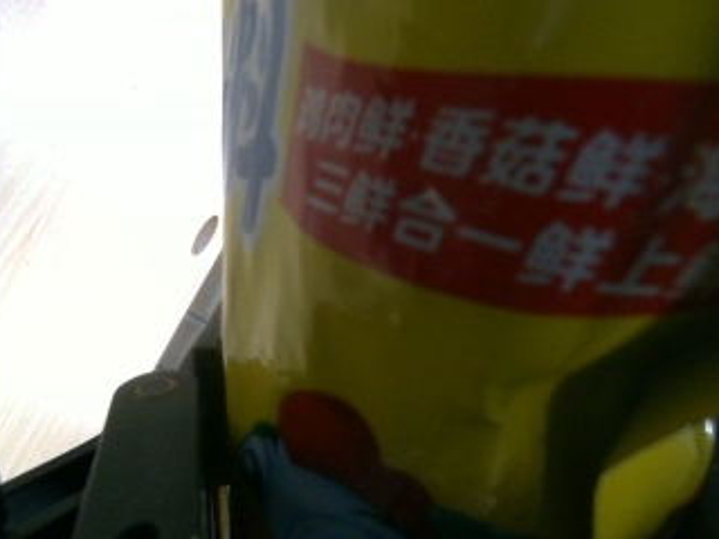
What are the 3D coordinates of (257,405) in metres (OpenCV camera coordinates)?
(-0.015, 0.020, 0.072)

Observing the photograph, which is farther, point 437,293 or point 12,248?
point 12,248

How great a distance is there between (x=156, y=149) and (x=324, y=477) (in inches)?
13.63

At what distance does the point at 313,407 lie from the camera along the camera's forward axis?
0.065 meters

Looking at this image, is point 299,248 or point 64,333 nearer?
point 299,248

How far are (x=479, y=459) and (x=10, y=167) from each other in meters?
0.263

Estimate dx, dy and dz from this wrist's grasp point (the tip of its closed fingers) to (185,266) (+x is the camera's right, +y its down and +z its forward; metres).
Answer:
(-0.209, -0.010, 0.453)

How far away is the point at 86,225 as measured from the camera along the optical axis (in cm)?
32.4

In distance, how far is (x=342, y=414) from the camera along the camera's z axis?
0.063 meters

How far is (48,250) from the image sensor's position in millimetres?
297

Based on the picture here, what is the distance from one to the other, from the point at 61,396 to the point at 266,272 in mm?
461

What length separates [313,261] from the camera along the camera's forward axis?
0.196ft

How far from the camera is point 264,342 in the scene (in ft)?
0.225

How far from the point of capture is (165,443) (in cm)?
6.6

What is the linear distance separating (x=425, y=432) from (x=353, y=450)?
1.0 centimetres

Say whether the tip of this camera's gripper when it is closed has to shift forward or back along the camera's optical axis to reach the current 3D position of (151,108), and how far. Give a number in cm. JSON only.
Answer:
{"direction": "forward", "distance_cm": 20.9}

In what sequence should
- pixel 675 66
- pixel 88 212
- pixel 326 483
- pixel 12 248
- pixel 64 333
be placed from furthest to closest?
pixel 64 333 > pixel 88 212 > pixel 12 248 > pixel 326 483 > pixel 675 66

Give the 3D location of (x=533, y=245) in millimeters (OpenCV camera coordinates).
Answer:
(18, -2, 50)

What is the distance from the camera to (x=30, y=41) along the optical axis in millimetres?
205

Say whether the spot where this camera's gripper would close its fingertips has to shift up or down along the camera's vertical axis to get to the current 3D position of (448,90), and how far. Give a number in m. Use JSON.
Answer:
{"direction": "up", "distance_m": 0.024}

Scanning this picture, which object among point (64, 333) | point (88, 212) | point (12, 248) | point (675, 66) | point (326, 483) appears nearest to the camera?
point (675, 66)

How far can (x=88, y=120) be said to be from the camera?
0.881ft

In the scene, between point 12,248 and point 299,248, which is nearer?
point 299,248

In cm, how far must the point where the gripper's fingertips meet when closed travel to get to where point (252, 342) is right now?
4.7

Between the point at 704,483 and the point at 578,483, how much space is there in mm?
19

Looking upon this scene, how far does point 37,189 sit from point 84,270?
108 mm

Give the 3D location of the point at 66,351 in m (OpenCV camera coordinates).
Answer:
(-0.243, 0.068, 0.395)
